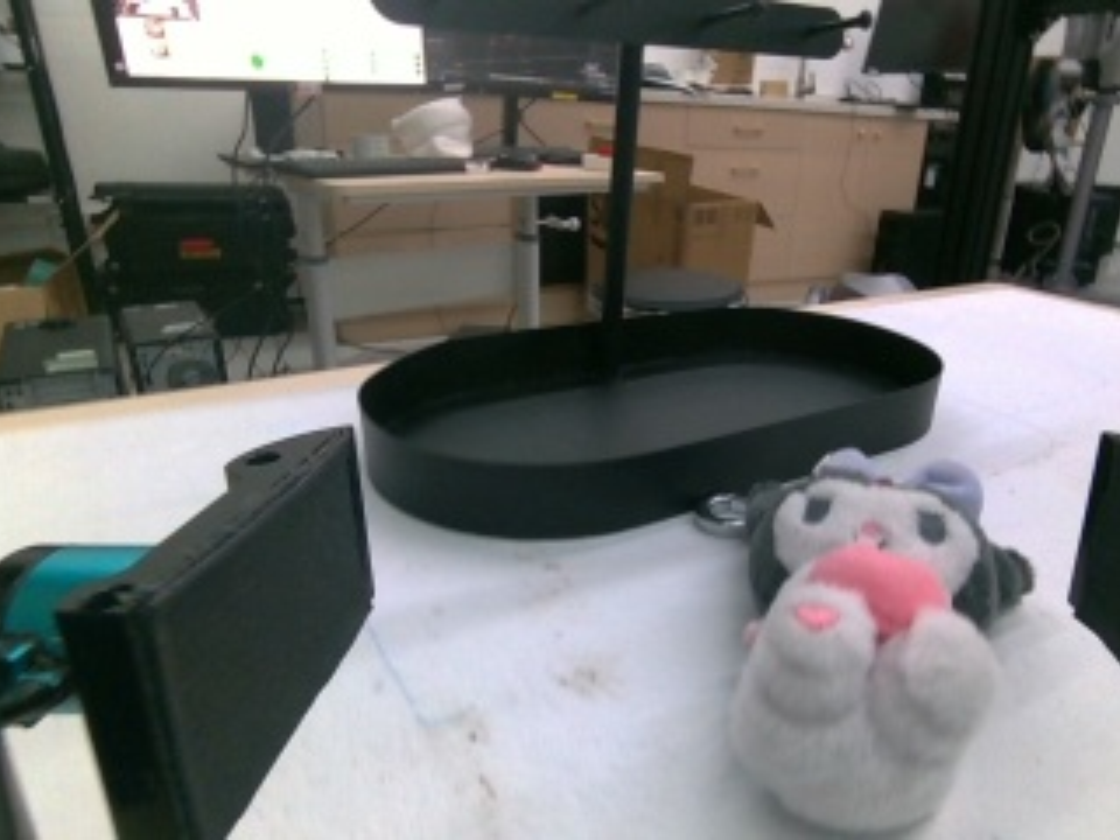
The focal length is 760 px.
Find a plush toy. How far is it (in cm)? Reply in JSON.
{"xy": [883, 579], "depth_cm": 15.6}
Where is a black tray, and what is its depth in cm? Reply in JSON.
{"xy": [565, 428], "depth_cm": 35.3}
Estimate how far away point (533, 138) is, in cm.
240.7
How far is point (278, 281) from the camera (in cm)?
253.7
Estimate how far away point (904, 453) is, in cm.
35.2
